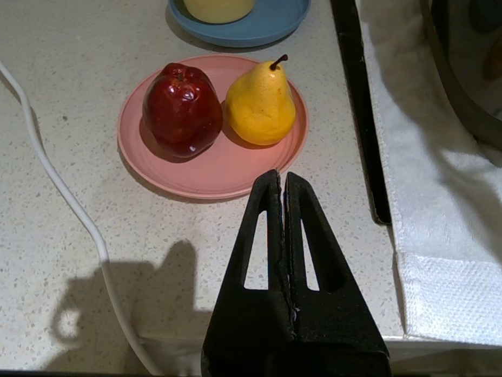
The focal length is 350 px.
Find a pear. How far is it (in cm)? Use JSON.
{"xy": [260, 106], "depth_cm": 32.0}
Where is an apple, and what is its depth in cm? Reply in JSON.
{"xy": [180, 109], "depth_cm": 30.3}
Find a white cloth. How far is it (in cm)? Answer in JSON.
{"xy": [488, 206], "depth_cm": 32.3}
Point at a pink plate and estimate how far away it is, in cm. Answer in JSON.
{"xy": [214, 176], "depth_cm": 33.9}
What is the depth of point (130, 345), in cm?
26.4
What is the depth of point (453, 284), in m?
0.287
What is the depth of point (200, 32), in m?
0.422
